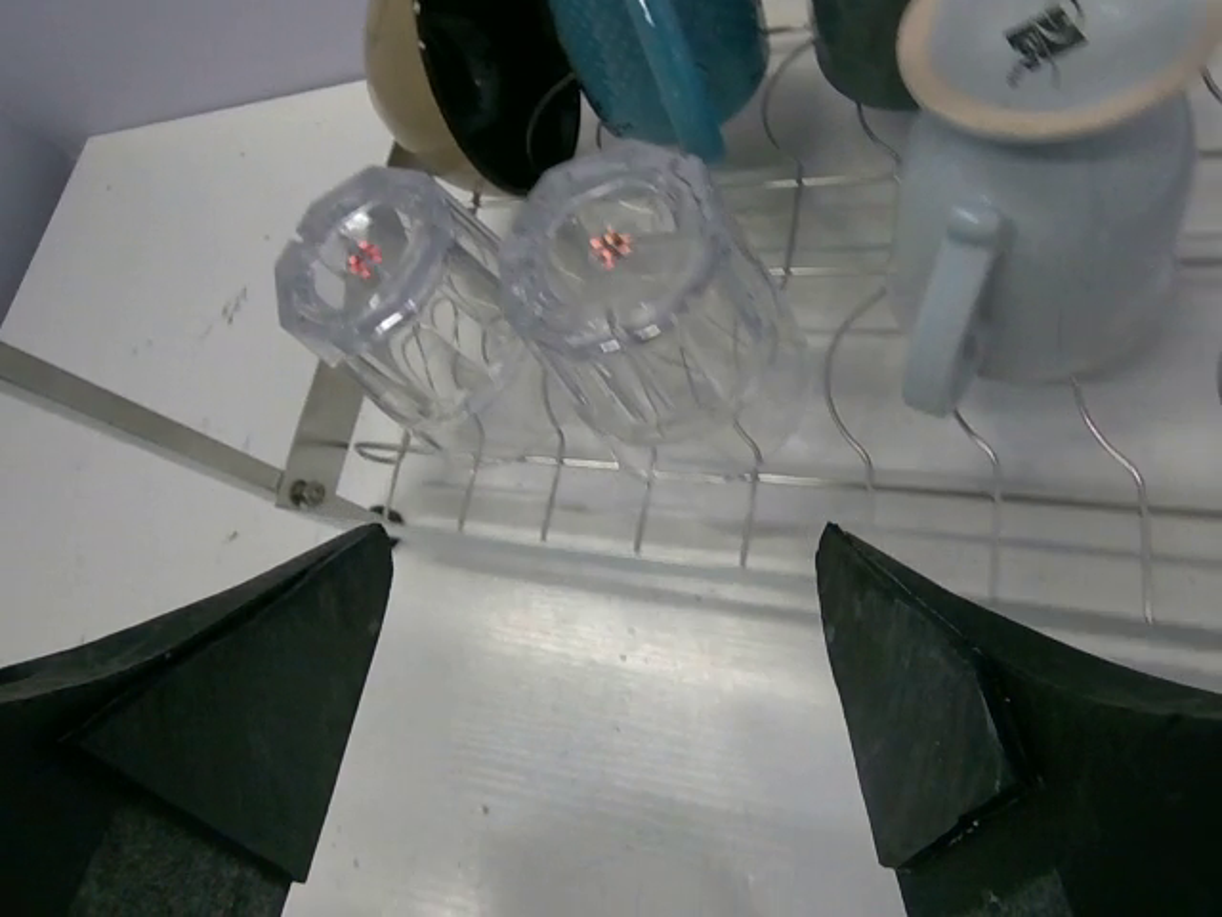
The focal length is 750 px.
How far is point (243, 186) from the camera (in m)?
0.517
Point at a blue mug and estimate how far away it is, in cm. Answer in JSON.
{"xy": [669, 67], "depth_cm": 25.2}
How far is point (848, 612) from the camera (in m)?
0.128
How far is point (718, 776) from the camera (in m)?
0.276
